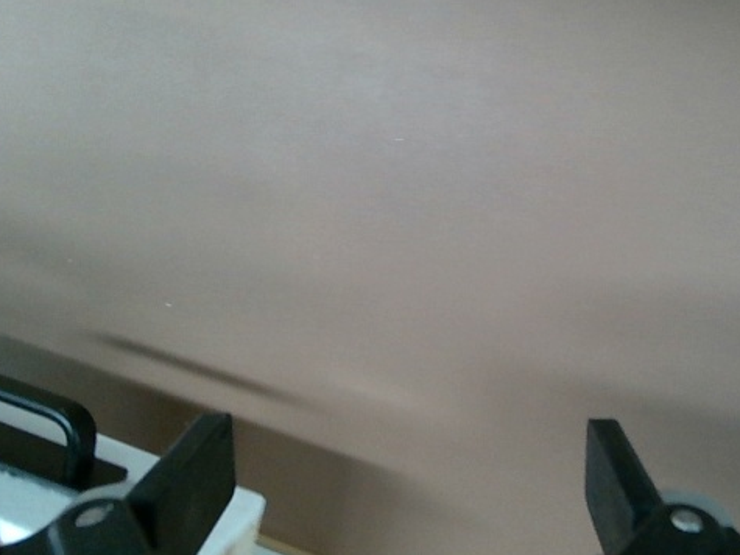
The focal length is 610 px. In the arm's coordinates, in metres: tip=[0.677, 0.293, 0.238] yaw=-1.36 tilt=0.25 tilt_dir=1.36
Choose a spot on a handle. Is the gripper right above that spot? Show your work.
Handle: pixel (78, 426)
Spot straight below the gripper: (516, 298)
Offset right in the image: about -0.193 m
Offset up in the image: about -0.043 m
Image right, in the arm's axes = (cos(yaw), sin(yaw)) = (cos(-1.36), sin(-1.36)) = (0.209, -0.978)
Image up, in the arm's axes = (-sin(yaw), cos(yaw)) = (0.978, 0.209)
Move = offset right * image right + offset up * image up = -0.193 * (0.209, -0.978) + (-0.043) * (0.978, 0.209) = (-0.082, 0.180) m
Goal = tip + move = (0.677, 0.293) + (-0.082, 0.180) = (0.595, 0.473) m
Distance to move = sqrt((-0.082)^2 + 0.180^2) = 0.198 m
Lined up (within 0.02 m)? 0.198 >= 0.02, so no
